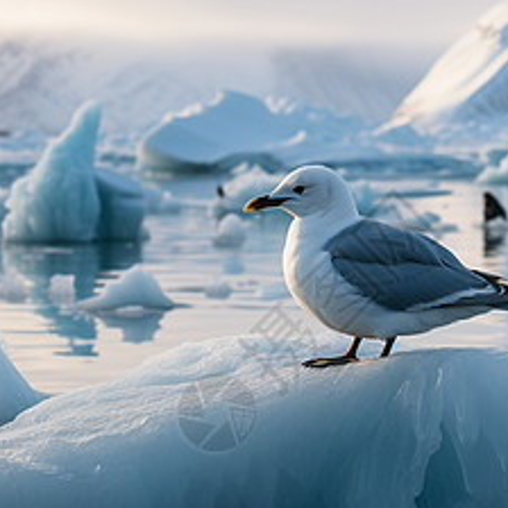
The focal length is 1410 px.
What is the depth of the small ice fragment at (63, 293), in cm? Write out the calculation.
Edge pixels: (61, 274), (61, 307)
True span ≈ 24.7 cm
Apparent span = 307 − 274 = 33 px
Depth = focal length × true span / apparent span = 1410 × 24.7 / 33 = 1055.4 cm
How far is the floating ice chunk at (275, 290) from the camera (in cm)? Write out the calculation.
Edge pixels: (256, 294), (288, 291)
True span ≈ 24.8 cm
Apparent span = √((288 − 256)² + (294 − 291)²) = 32 px
Depth = focal length × true span / apparent span = 1410 × 24.8 / 32 = 1092.8 cm
